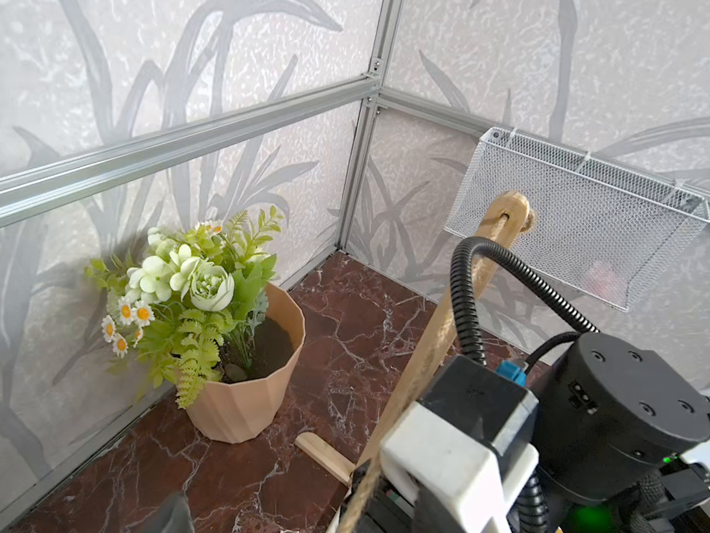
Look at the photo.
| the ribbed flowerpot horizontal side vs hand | left |
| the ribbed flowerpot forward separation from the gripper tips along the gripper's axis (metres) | 0.322 |
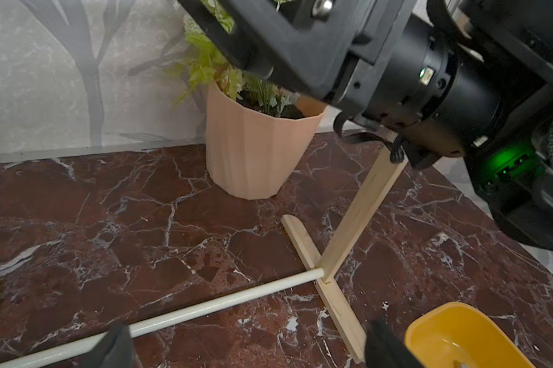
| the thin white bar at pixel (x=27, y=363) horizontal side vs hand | left |
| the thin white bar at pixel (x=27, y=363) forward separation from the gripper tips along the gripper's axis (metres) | 0.139 |
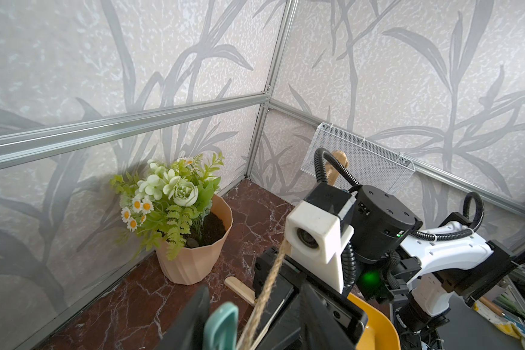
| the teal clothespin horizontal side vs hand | left |
